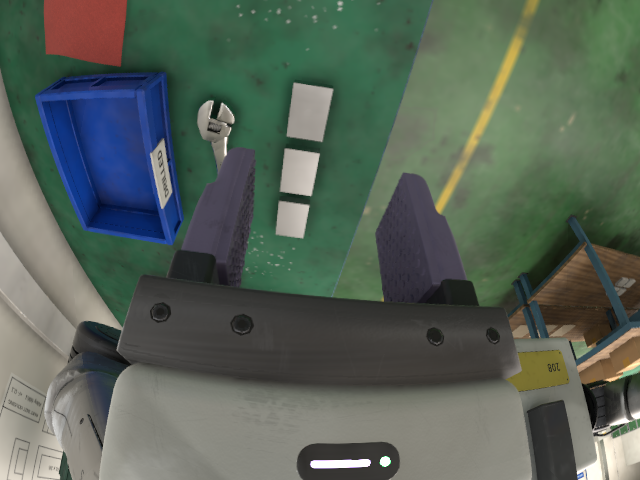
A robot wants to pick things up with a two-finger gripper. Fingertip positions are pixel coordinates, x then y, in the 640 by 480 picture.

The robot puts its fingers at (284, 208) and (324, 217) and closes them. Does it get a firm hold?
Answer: No

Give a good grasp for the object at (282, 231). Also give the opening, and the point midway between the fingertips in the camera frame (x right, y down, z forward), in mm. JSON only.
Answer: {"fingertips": [[271, 213], [312, 219]], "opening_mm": 72, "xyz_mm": [-48, -41, 544]}

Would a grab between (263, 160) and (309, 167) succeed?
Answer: No

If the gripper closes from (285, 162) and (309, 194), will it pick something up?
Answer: No

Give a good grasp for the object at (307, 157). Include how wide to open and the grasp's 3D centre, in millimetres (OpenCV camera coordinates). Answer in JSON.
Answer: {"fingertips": [[276, 165], [322, 172]], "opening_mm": 72, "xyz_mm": [-31, -108, 471]}

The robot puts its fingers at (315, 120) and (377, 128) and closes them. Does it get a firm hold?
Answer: No

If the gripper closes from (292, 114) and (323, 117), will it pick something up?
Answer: No

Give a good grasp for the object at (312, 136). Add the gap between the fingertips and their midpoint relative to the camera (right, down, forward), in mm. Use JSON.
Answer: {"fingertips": [[282, 106], [335, 114]], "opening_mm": 72, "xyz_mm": [-15, -174, 399]}

